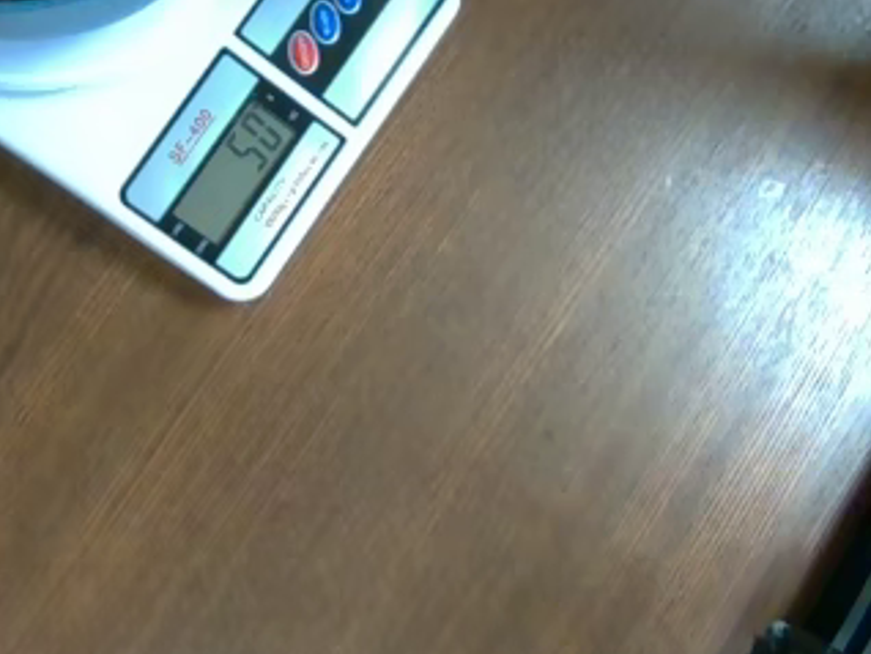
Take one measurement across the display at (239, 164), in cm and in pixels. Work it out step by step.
Real size: about 5.1 cm
Edge pixels: (192, 229), (275, 116)
Apparent size = sqrt((275 - 192)^2 + (229 - 116)^2) = 140 px
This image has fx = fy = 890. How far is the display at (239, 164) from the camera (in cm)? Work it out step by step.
Depth = focal length * real size / apparent size = 890 * 5.1 / 140 = 32.4 cm
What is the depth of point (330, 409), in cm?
34.2
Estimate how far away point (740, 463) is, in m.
0.365
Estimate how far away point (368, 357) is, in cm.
34.5
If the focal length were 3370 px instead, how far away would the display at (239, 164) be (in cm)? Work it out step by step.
Depth = focal length * real size / apparent size = 3370 * 5.1 / 140 = 122.8 cm
